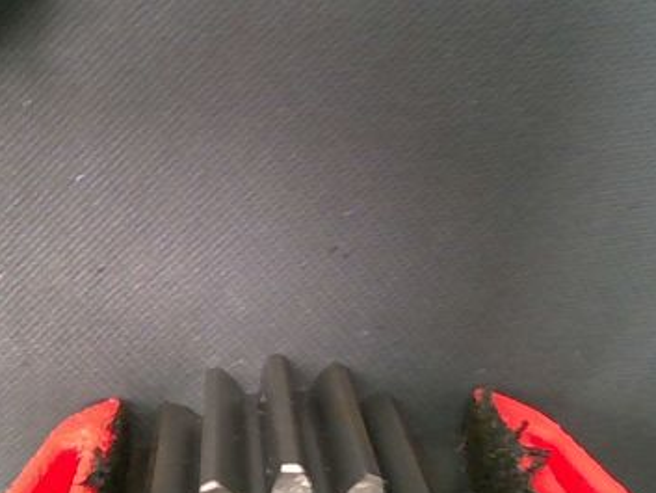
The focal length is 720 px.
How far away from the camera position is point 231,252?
90 mm

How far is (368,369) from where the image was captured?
0.322 ft

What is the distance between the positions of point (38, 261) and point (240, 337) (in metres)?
0.03

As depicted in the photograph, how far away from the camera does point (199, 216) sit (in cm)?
8.8

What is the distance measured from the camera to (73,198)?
0.09 metres

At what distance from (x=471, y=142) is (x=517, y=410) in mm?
33

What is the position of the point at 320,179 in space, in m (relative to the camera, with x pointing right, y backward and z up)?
(-0.001, -0.088, 0.008)

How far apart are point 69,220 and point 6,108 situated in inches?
0.60

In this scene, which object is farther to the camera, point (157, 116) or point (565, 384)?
point (565, 384)

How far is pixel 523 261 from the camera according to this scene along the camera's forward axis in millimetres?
96

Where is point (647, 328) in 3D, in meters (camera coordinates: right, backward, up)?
(0.043, -0.102, -0.011)

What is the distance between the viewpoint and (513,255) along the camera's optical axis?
9.6cm

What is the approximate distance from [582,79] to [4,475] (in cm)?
9.2

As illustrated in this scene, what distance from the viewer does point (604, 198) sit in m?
0.10

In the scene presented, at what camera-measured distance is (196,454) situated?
0.08 meters

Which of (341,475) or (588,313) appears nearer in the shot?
(341,475)

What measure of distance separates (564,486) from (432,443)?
26mm

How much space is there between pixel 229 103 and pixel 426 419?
0.168 ft

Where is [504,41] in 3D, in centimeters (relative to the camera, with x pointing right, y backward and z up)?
(2.0, -8.6, 2.4)

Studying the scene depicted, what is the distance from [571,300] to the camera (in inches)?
3.90
